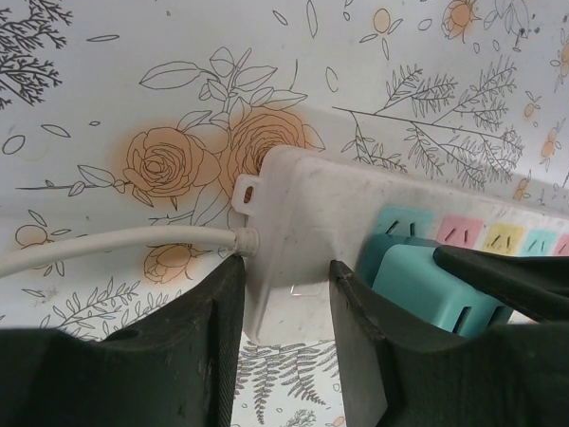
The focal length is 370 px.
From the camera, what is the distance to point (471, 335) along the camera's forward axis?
0.128m

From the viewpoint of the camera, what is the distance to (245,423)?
0.201 metres

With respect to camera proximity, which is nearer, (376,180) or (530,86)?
(376,180)

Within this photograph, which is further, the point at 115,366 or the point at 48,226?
the point at 48,226

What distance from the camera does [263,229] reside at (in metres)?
0.140

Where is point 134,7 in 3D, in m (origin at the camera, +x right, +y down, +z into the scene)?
(-0.047, -0.064, 0.115)

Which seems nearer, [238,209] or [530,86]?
[238,209]

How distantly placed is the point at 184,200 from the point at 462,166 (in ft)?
0.531

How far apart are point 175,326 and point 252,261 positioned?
0.218ft

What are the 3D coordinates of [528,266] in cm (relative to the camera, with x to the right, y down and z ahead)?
(8.9, 1.9, 13.5)

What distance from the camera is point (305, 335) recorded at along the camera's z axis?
15.5 cm

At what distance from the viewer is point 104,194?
129 mm

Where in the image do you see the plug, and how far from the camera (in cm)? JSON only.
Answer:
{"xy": [424, 285], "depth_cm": 12.5}

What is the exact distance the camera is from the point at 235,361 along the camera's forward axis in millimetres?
124

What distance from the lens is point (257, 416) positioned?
204 millimetres

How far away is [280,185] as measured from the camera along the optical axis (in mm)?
134

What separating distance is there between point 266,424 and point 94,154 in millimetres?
174

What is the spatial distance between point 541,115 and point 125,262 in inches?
10.19
